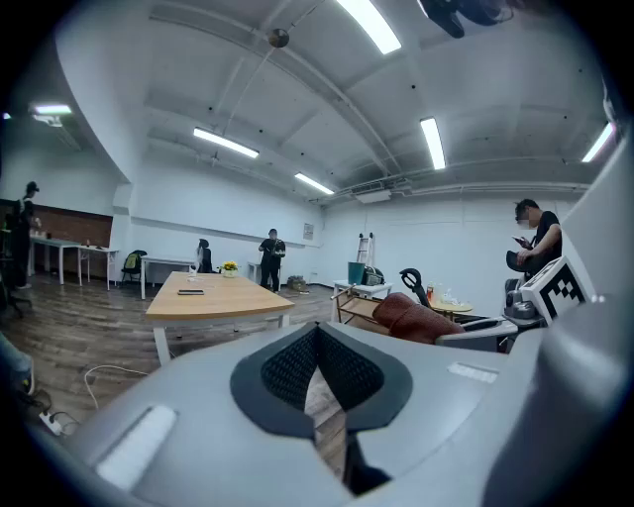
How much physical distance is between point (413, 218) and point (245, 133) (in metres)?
4.243

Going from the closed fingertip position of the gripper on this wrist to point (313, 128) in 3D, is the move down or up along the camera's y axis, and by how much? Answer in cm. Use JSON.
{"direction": "up", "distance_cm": 238.5}

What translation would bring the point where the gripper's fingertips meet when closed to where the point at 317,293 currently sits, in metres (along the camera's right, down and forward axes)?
(0.048, 1.226, 4.211)

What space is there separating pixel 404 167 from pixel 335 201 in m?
2.558

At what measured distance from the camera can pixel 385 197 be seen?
12.053ft

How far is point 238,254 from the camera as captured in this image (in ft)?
12.098

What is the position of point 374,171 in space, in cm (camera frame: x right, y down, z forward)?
(156.3, -207.7, 352.8)

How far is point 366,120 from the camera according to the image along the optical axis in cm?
195.5

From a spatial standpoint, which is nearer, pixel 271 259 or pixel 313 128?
pixel 313 128

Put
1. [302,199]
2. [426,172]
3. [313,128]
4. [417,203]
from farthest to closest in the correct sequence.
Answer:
[302,199] > [417,203] > [426,172] > [313,128]

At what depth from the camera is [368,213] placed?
170.97 inches

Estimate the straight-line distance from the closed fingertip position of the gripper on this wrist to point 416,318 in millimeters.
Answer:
136

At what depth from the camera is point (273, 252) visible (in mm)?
3309

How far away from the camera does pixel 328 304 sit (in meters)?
3.330

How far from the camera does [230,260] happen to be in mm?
3541

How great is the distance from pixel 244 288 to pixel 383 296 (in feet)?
12.188

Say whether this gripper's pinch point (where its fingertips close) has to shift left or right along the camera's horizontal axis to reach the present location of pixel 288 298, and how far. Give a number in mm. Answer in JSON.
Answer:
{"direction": "left", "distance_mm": 656}

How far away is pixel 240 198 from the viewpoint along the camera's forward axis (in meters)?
3.539

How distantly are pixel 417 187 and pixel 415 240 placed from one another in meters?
1.269

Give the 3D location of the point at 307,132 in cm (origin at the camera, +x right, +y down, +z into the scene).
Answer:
(-15.7, -233.2, 249.3)

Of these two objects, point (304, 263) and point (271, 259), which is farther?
point (304, 263)

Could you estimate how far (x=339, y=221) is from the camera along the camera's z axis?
16.772ft

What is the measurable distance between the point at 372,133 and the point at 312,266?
14.490 feet

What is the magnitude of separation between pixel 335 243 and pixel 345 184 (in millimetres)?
1951

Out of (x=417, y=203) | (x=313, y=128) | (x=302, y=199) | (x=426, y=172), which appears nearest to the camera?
(x=313, y=128)

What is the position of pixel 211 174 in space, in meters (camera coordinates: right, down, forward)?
(-2.508, -1.830, 2.958)
